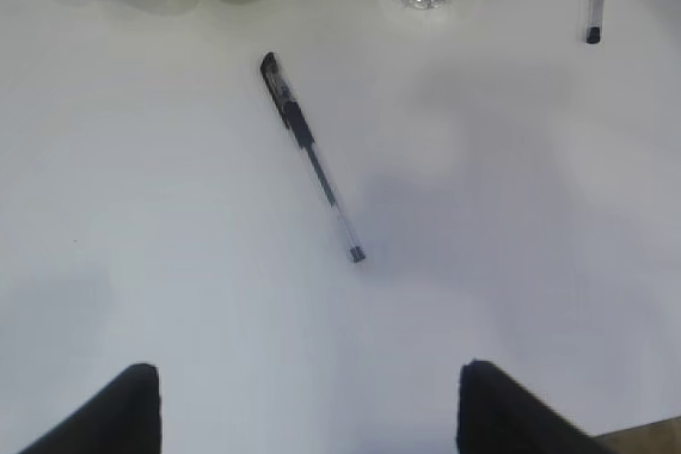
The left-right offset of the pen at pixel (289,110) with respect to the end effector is 1 cm left.
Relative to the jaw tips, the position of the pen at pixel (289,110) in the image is higher.
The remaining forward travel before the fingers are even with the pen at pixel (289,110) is 29 cm.
